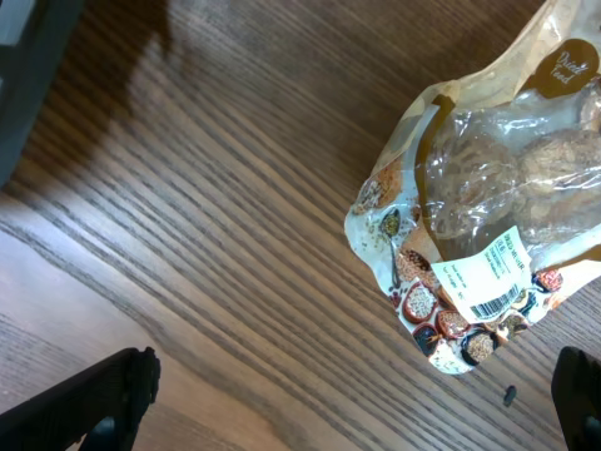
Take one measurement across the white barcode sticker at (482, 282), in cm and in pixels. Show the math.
True size: about 3.7 cm
Endpoints: (451, 297), (529, 260)
Size in the image = sqrt((529 - 451)^2 + (297 - 260)^2) = 86 px
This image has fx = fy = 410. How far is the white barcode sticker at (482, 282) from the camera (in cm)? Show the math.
Depth = focal length * true size / size in the image = 410 * 3.7 / 86 = 17.6 cm
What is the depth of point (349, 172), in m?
0.18
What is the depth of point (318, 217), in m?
0.19
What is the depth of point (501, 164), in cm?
14.9
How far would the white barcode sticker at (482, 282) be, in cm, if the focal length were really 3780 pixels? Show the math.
Depth = focal length * true size / size in the image = 3780 * 3.7 / 86 = 162.6 cm
